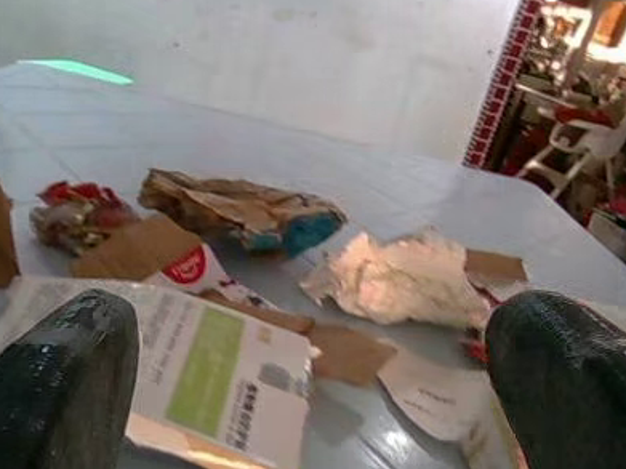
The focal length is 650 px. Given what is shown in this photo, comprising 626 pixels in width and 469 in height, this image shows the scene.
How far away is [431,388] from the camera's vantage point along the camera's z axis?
332 mm

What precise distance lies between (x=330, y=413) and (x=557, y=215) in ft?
2.04

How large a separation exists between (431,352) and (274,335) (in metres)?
0.12

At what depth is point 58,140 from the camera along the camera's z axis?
610mm

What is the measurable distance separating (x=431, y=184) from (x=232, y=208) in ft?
1.43

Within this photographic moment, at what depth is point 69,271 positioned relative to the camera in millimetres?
335

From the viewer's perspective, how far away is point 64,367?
70mm

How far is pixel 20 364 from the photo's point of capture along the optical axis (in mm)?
71

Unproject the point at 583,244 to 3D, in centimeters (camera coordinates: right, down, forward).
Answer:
(29.1, 1.2, 73.0)

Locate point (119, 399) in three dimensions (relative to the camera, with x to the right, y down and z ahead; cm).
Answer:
(-2.8, 2.3, 9.0)

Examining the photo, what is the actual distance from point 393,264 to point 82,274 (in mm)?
181

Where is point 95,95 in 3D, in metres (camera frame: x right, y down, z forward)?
(-0.273, -0.174, 0.806)

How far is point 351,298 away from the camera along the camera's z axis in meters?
0.40

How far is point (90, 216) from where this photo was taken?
383mm

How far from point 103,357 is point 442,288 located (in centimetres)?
34.0

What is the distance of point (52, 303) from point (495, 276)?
0.34m

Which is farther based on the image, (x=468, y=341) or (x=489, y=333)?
(x=468, y=341)

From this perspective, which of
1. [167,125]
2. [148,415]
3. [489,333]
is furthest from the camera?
[167,125]

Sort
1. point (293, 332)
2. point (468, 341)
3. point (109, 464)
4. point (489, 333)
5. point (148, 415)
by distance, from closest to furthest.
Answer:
point (109, 464) < point (489, 333) < point (148, 415) < point (293, 332) < point (468, 341)

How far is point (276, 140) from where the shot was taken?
2.711 feet

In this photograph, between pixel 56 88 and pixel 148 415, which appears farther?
pixel 56 88

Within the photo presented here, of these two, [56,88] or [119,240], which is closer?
[119,240]

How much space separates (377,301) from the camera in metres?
0.40
